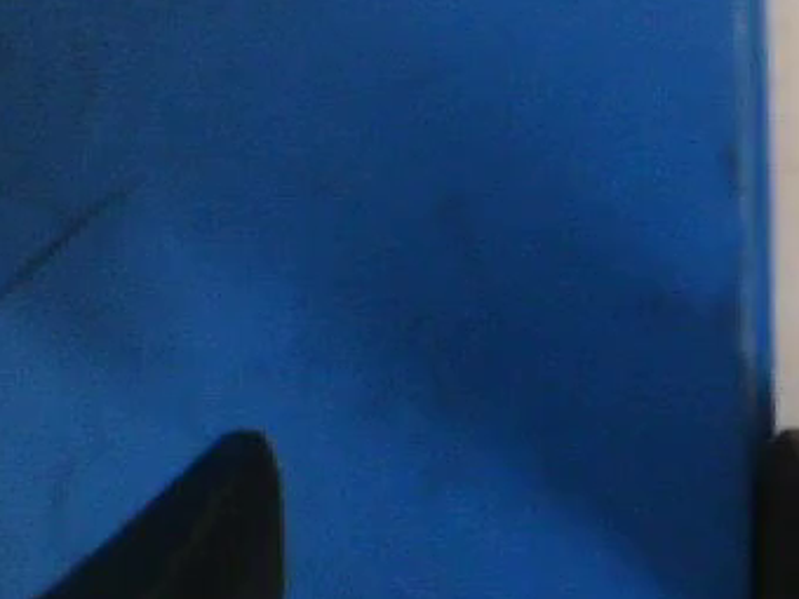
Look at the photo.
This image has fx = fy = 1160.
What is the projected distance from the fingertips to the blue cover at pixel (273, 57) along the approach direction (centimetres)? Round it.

Around 4 centimeters forward.

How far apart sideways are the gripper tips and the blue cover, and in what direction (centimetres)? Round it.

Estimate: 3 centimeters left.

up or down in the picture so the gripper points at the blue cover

I'd say up.

